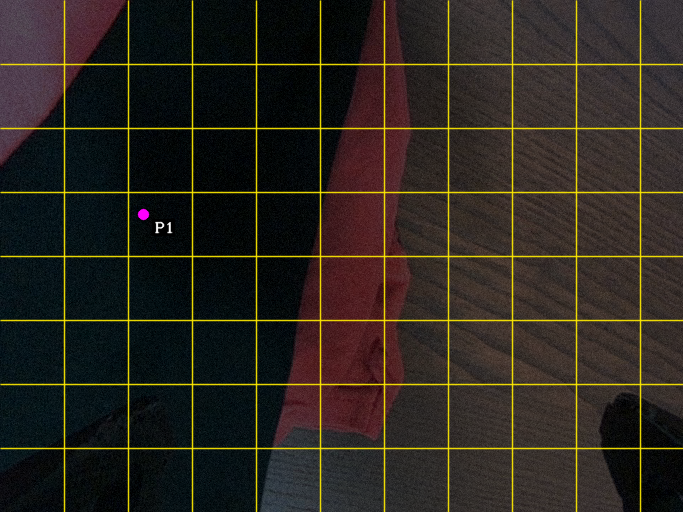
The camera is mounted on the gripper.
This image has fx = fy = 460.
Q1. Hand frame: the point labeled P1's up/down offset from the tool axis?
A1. Up 0.6 in.

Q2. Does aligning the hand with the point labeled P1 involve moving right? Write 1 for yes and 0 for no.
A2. 0

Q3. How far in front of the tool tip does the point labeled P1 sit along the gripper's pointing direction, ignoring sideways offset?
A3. 3.2 in.

